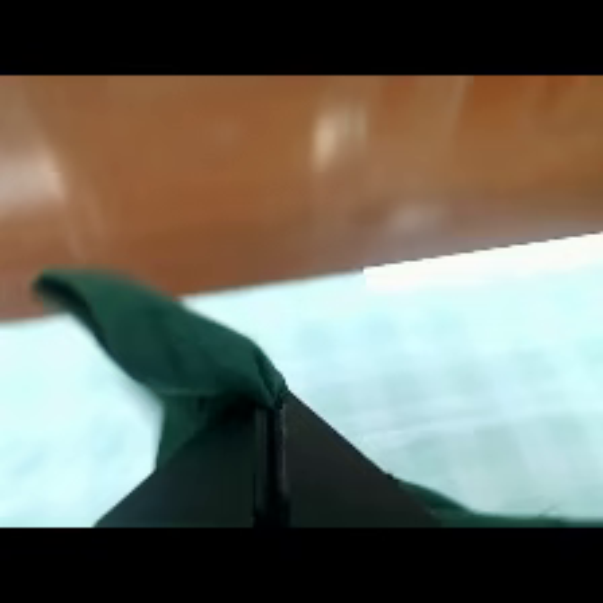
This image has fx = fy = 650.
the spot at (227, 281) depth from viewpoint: 80 cm
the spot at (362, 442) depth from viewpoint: 65 cm
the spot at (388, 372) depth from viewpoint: 70 cm
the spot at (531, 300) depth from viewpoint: 75 cm
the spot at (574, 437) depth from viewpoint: 66 cm
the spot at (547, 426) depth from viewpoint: 67 cm
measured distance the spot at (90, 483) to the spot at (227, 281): 29 cm
